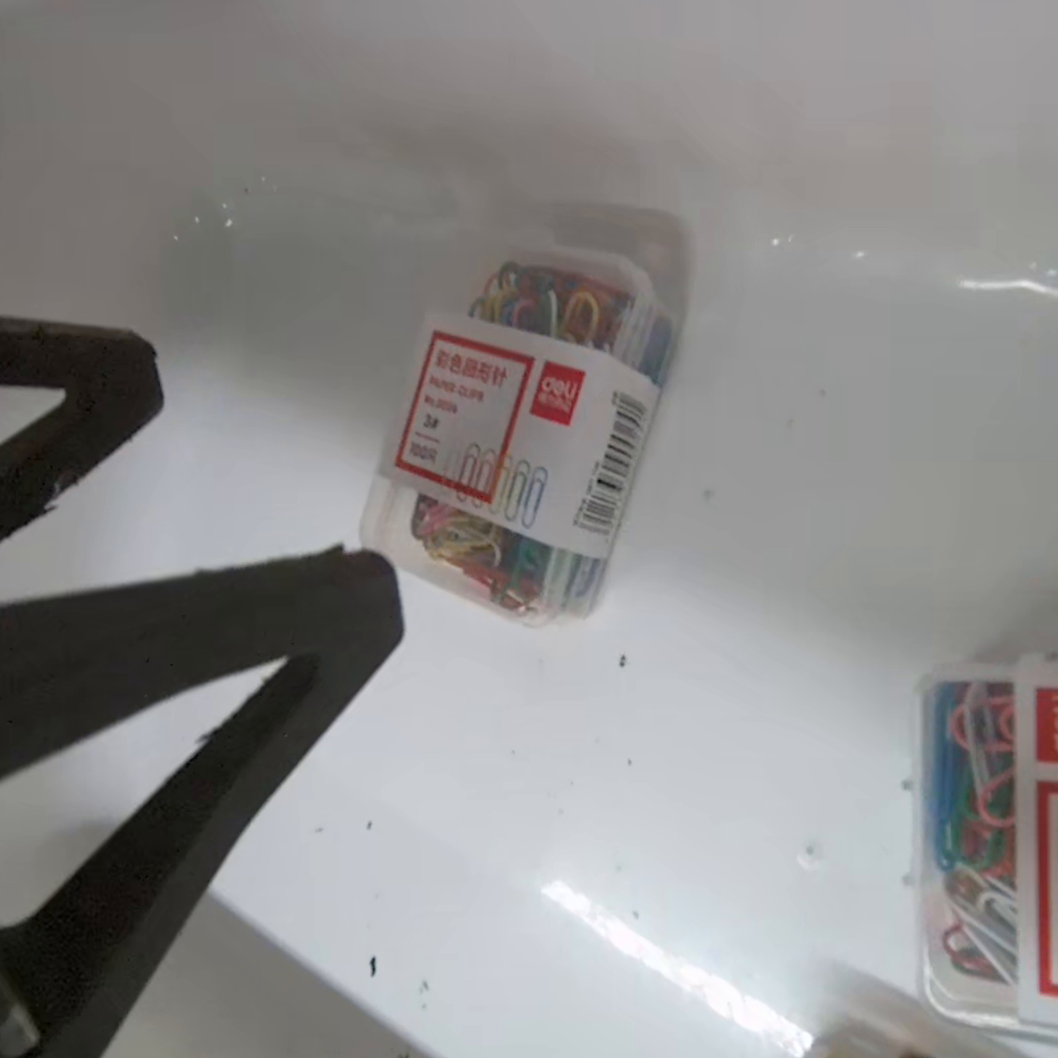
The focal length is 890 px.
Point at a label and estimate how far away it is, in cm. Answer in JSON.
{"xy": [525, 418], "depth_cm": 17.3}
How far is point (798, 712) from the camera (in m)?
0.169
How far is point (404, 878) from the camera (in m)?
0.218
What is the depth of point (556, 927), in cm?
19.6
